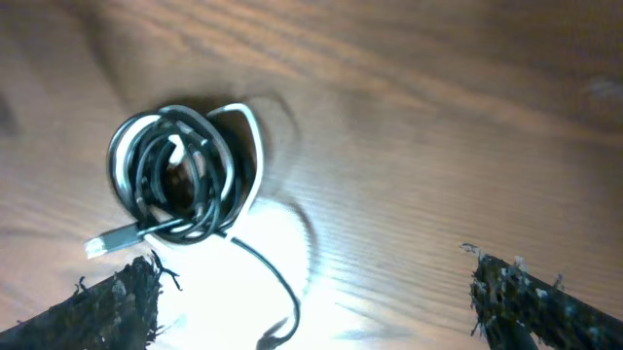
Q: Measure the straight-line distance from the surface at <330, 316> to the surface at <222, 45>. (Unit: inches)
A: approx. 9.4in
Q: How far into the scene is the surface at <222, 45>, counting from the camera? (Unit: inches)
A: approx. 9.8in
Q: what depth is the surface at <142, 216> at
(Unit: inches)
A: approx. 9.5in
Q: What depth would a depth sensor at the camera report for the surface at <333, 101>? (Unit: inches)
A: approx. 9.7in
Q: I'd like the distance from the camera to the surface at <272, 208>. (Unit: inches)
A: approx. 10.2in
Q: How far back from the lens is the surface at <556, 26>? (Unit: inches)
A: approx. 8.9in
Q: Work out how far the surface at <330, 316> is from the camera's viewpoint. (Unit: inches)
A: approx. 10.4in
